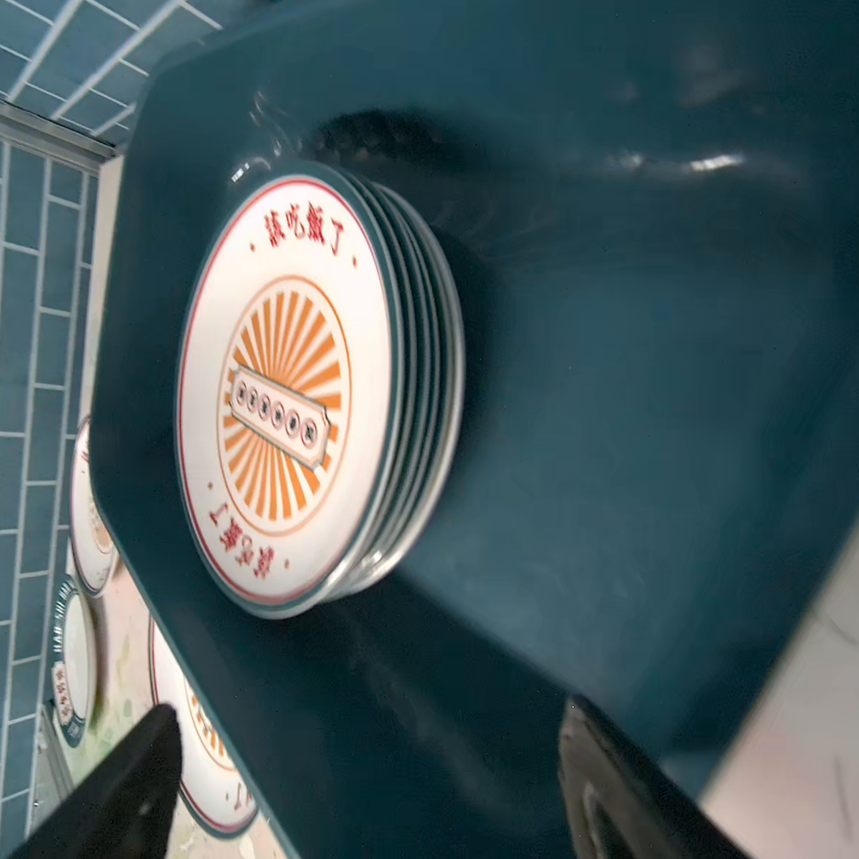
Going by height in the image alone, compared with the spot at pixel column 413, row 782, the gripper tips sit higher.
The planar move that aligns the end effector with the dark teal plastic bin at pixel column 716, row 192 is 0.099 metres to the right and 0.087 metres up.
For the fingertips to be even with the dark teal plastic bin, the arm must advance 0.086 metres.
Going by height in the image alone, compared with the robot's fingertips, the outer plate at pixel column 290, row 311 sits higher.
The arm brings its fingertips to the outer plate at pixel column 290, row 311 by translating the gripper 0.028 metres to the left, 0.042 metres up and 0.154 metres forward.
